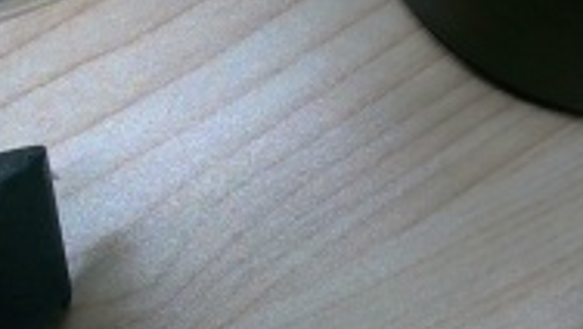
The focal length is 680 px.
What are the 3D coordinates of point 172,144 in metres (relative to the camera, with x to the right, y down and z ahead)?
(-0.019, -0.003, 0.108)

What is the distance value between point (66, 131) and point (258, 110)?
0.031 m

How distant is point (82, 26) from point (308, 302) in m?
0.061

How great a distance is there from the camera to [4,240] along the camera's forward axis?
7.5cm

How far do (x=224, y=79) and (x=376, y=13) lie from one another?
28 mm

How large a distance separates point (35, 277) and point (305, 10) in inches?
2.47

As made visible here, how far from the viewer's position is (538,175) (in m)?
0.103

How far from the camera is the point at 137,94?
11.2 centimetres

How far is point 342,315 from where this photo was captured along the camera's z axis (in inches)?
3.76

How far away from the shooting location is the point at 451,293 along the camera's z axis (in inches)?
3.77

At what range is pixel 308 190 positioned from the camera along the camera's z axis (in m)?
0.104

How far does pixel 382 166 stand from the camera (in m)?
0.105

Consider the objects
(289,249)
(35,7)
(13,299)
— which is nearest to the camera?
(13,299)

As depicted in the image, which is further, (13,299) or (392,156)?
(392,156)

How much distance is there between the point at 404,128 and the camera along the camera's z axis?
0.107 m

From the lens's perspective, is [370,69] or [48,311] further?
[370,69]

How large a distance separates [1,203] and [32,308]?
14 mm

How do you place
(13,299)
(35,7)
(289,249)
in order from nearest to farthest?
(13,299), (289,249), (35,7)

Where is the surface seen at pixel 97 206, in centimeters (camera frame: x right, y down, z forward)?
(-2.9, 0.6, 10.5)

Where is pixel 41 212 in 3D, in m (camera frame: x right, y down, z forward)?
(-0.029, 0.006, 0.083)

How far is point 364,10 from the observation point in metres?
0.117

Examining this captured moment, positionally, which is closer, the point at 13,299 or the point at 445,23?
the point at 13,299

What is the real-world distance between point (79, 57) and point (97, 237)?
0.032 m
